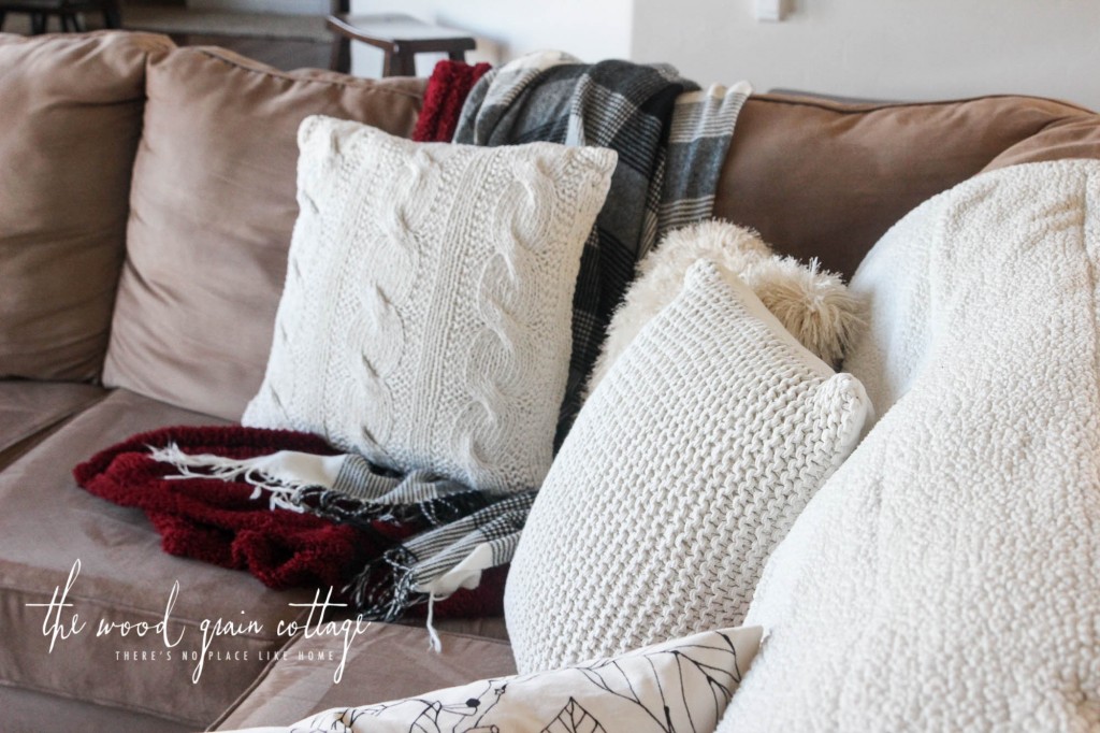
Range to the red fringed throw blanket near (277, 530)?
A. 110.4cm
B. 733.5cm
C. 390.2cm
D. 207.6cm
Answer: D. 207.6cm
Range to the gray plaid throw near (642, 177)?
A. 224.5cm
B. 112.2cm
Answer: A. 224.5cm
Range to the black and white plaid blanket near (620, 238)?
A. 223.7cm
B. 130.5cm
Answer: A. 223.7cm
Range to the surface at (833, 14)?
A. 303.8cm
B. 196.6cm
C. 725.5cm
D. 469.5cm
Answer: A. 303.8cm
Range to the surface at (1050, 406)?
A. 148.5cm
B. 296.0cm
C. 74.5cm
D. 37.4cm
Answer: A. 148.5cm
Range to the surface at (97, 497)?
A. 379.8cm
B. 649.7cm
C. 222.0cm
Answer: C. 222.0cm
